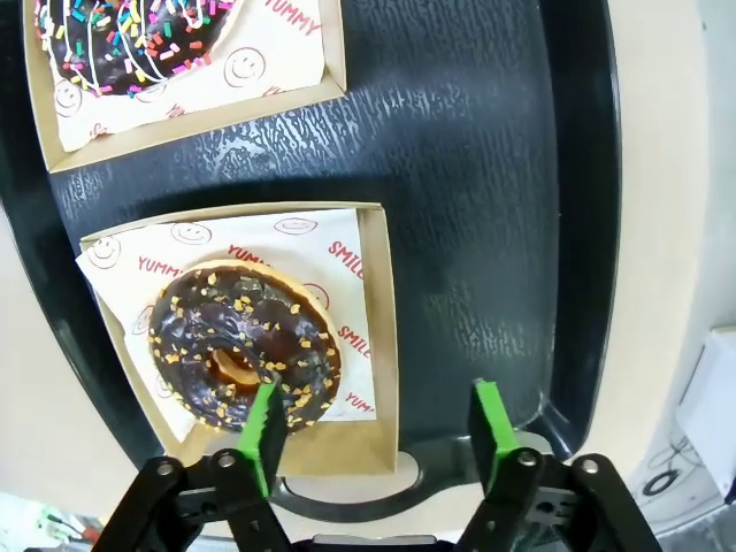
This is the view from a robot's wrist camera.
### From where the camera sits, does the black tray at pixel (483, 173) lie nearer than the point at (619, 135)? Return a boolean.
False

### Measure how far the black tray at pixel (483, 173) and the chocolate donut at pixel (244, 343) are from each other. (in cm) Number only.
12.0

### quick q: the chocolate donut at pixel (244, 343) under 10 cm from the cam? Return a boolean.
False

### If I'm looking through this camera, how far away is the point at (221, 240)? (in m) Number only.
0.152

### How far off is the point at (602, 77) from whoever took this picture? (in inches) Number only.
5.2

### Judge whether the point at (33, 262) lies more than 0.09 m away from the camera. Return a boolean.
True

